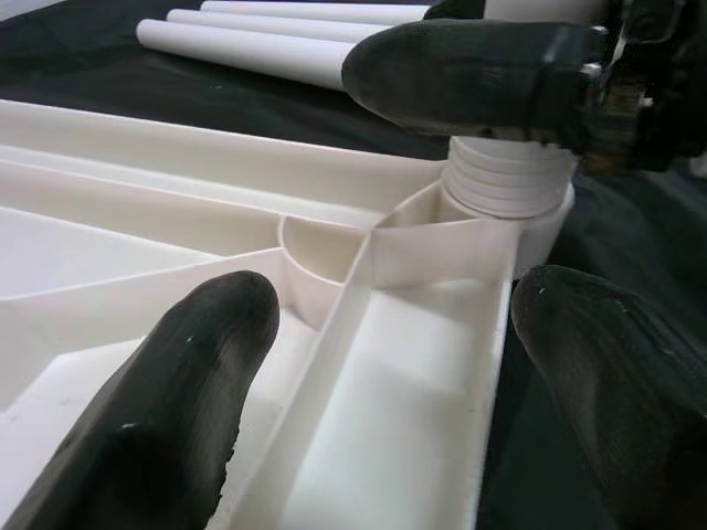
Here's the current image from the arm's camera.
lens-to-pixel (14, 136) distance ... 0.269 meters
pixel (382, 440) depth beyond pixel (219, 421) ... 0.071 meters
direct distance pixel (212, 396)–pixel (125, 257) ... 0.169 meters
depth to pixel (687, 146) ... 0.114 meters
